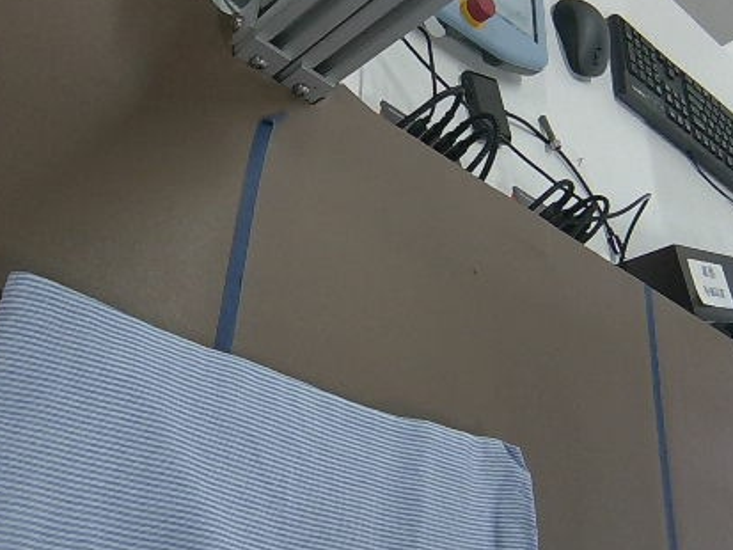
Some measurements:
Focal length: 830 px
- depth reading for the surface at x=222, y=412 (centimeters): 39.2
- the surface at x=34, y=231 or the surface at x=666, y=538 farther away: surface at x=666, y=538
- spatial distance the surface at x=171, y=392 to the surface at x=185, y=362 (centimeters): 1.8
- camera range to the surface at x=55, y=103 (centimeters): 38.1
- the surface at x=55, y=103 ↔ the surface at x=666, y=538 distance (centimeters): 51.3
